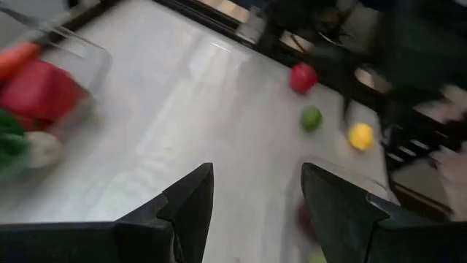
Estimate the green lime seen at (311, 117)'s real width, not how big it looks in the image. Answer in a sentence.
That'd be about 41 millimeters.
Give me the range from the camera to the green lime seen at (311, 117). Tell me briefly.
Looks like 499 millimeters.
